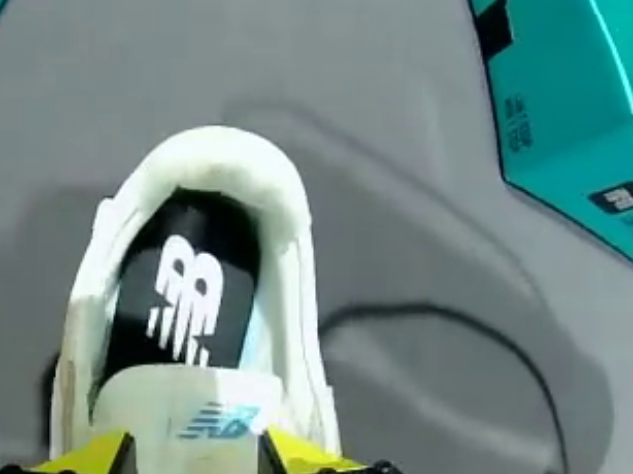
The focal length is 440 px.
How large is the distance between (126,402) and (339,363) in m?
0.157

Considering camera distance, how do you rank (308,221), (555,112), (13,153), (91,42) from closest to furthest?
(308,221), (13,153), (91,42), (555,112)

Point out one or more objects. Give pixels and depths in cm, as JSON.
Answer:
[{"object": "raised white tongue", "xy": [192, 419], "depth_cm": 11.3}]

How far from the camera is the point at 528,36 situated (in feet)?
1.081

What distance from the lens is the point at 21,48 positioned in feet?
0.673

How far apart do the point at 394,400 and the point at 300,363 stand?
137 mm

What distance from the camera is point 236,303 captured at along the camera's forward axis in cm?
18.3

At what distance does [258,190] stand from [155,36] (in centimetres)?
17.9

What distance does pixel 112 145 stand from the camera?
0.218 meters

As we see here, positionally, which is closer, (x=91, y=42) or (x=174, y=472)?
(x=174, y=472)

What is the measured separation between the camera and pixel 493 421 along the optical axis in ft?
0.978

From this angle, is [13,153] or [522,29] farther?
[522,29]

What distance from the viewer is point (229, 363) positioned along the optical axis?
0.585ft

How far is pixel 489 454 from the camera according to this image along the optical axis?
0.292 m

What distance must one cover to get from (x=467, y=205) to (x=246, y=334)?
8.47 inches

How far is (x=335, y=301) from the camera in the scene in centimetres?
25.6

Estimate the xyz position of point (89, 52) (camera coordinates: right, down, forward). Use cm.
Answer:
(-13.0, -11.7, 22.4)

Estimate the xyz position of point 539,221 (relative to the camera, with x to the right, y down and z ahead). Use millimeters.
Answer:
(208, -18, 367)
